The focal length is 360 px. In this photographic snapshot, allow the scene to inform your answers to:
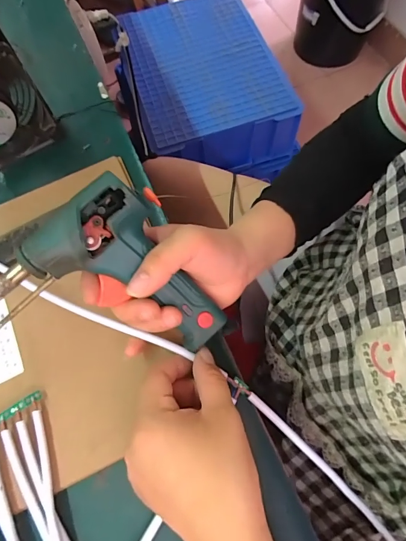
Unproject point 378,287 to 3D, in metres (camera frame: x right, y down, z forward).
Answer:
(0.105, 0.009, 0.226)

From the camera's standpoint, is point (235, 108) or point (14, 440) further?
point (235, 108)

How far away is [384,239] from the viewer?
226mm

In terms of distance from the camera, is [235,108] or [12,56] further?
[235,108]

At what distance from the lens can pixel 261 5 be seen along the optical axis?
66.62 inches

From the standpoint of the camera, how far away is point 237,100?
795 millimetres

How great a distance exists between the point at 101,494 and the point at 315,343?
19.4 cm

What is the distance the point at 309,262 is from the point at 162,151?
0.470 metres

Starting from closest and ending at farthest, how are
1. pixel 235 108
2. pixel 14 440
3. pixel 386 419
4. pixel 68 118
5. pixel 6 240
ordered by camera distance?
pixel 386 419
pixel 14 440
pixel 6 240
pixel 68 118
pixel 235 108

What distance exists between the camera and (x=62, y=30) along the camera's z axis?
444 millimetres

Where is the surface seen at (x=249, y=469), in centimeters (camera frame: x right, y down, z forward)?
(2.6, 11.2, 22.2)

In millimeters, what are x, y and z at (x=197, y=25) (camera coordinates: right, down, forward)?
(-16, -635, 881)

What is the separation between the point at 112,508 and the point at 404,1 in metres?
1.707

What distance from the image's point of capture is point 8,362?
1.005 feet

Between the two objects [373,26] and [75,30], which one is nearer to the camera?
[75,30]

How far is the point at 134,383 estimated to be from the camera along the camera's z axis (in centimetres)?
30.4

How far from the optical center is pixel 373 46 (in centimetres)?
143.4

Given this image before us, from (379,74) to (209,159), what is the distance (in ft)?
3.508

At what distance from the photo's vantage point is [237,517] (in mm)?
206

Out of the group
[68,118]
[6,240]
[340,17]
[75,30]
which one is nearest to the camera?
[6,240]

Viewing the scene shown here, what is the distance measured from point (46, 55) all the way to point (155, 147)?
1.089 ft

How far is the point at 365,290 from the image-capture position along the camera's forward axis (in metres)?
0.237

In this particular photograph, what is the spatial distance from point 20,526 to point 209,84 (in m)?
0.830
